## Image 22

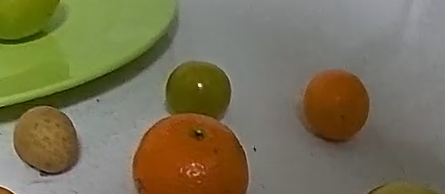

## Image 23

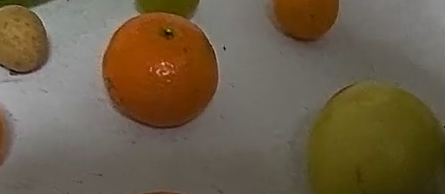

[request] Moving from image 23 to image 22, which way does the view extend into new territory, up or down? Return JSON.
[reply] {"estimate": "up"}
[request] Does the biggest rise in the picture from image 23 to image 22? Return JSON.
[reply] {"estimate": "no"}
